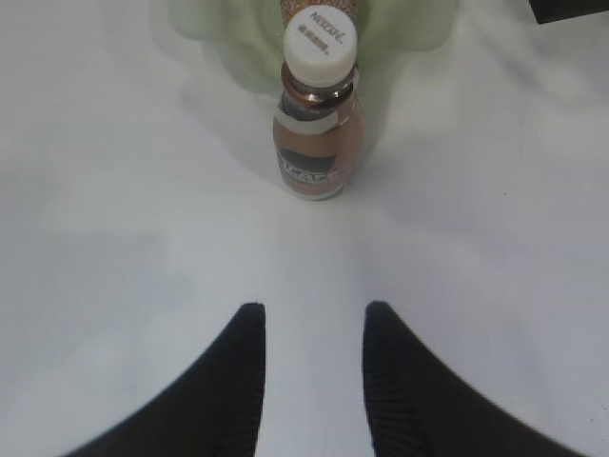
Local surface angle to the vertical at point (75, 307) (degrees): 90°
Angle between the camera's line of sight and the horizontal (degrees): 77°
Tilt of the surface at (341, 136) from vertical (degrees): 14°
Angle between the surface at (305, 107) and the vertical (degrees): 7°
